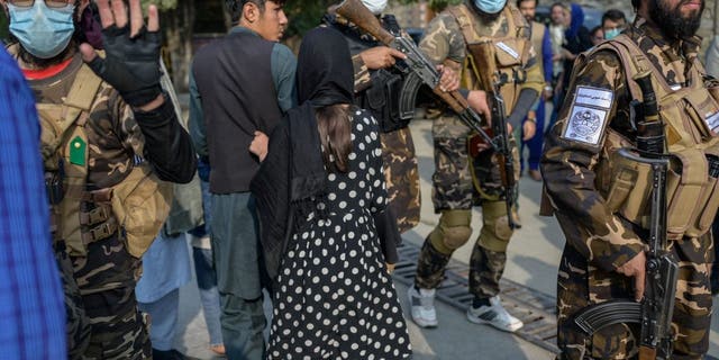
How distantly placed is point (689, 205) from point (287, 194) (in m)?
1.37

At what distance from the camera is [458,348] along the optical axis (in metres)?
3.91

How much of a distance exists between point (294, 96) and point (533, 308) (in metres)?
2.19

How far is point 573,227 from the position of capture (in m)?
2.32

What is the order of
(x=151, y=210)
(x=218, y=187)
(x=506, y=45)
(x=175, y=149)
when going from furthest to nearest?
(x=506, y=45) → (x=218, y=187) → (x=151, y=210) → (x=175, y=149)

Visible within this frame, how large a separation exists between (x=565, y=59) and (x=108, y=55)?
638 cm

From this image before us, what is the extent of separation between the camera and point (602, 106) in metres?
2.23

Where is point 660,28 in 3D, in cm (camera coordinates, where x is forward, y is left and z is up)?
(232, -97, 49)

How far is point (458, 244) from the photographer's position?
13.5 feet

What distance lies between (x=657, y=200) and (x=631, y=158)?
0.15m

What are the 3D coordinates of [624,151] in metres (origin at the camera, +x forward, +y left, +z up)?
(2.23, -0.82, 0.09)

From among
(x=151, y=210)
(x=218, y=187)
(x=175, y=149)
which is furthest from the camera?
(x=218, y=187)

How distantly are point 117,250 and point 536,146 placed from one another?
5.71 metres

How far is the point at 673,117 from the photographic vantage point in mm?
2236

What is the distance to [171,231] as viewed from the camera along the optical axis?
3.23m

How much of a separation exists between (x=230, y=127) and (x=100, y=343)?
1.07 m

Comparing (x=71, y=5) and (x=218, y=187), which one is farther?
(x=218, y=187)

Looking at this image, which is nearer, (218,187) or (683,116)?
(683,116)

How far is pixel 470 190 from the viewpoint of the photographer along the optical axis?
13.3ft

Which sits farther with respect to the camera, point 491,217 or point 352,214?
point 491,217

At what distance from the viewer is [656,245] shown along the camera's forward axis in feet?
7.22

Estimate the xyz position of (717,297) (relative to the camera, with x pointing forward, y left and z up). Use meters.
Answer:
(4.39, -2.18, -0.72)

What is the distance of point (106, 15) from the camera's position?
1673 millimetres
